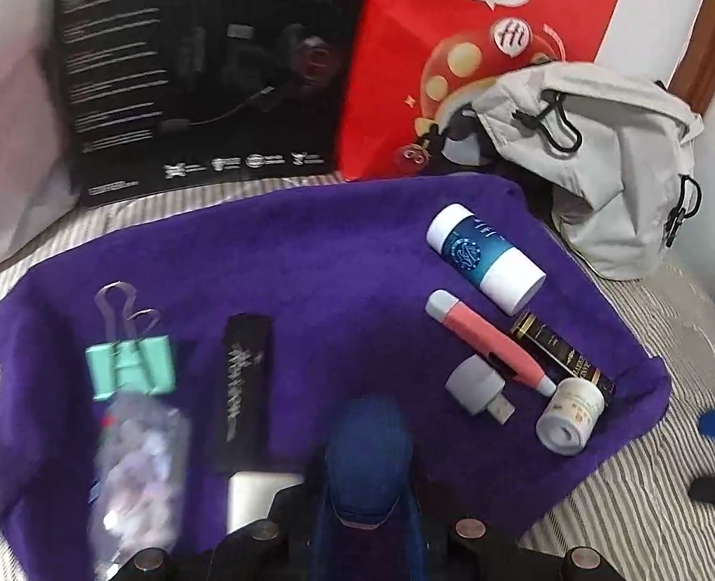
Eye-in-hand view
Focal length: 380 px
Kindly provide the distance between the grey USB light @ (474, 388) and the spot at (606, 240). (in cm) Leave out the unit. Not visible? Then just say unknown. -> 20.9
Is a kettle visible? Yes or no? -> No.
Tell me how far it is between the spot at (407, 346) and the black headphone box @ (197, 53). (in cm) Leave out the unit. Not visible? Then just say unknown. -> 23.3
Estimate how far the black-gold tube @ (564, 354) lies from the spot at (579, 455) in the physical scene. (in cm) Leave out the unit. Not visible? Then just say unknown. -> 7.6
Point to the purple towel. Not visible? Then just say unknown. -> (322, 251)
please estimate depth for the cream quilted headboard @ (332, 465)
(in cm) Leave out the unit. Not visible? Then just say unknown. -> unknown
